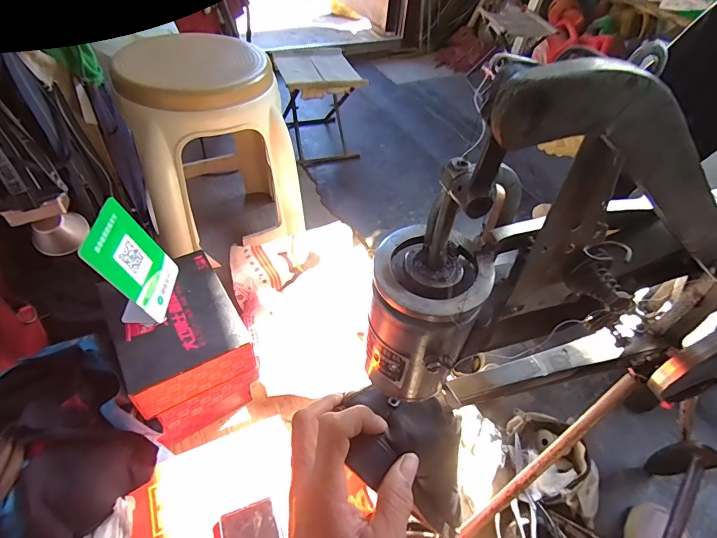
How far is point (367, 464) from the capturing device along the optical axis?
0.919 feet

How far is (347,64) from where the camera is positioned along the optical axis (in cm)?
114.7

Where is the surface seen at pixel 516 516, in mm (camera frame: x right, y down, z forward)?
(230, 361, 573)

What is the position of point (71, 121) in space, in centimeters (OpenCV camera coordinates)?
(-44.9, -23.1, 61.4)

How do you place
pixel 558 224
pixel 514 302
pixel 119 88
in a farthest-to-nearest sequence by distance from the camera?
pixel 119 88 > pixel 514 302 > pixel 558 224

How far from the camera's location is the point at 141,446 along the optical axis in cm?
52.7

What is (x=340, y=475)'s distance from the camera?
0.848ft

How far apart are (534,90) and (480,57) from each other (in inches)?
70.82

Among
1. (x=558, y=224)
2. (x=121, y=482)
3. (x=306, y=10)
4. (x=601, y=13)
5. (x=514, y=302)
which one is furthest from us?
(x=306, y=10)

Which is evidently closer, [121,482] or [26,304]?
[121,482]

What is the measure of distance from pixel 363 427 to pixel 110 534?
41.8 centimetres

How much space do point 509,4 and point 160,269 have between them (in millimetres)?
1728

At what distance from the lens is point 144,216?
80.9 centimetres

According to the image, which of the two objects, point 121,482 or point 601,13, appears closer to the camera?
point 121,482

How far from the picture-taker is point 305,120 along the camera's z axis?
53.06 inches

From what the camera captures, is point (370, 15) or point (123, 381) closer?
point (123, 381)

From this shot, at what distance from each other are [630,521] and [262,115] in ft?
3.037

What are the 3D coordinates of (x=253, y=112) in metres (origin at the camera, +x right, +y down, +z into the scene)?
(-0.183, -0.273, 0.684)

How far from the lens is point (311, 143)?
1277 millimetres

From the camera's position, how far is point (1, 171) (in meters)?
0.484

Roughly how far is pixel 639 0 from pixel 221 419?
1700 mm

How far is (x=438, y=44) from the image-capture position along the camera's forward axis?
1.775 m

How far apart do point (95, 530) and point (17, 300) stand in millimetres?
406
